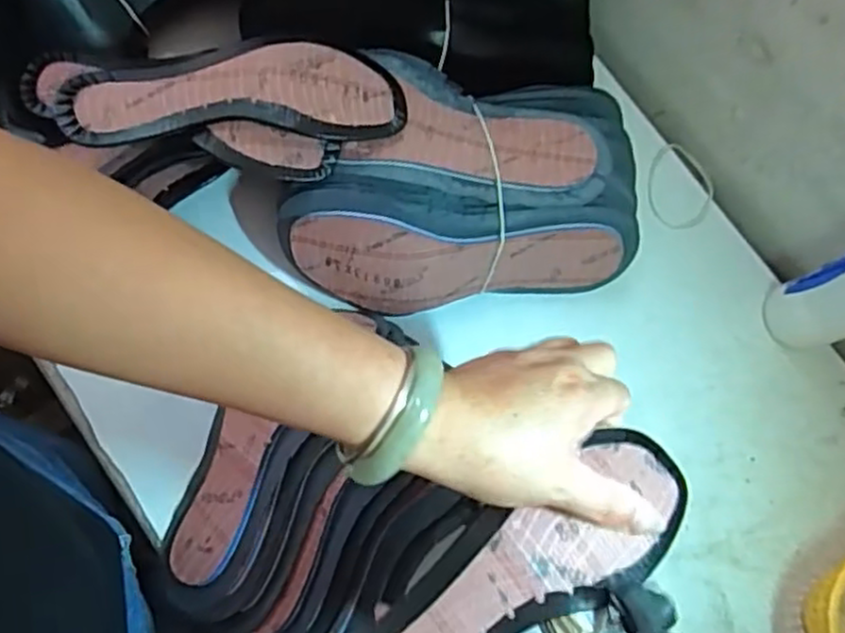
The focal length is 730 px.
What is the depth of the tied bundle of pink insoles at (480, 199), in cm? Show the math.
Endpoints: (277, 208), (638, 210)
Physical span ≈ 27.1 cm
Apparent span = sqrt((638 - 277)^2 + (210 - 208)^2) = 361 px
Depth = focal length * physical span / apparent span = 730 * 27.1 / 361 = 54.8 cm
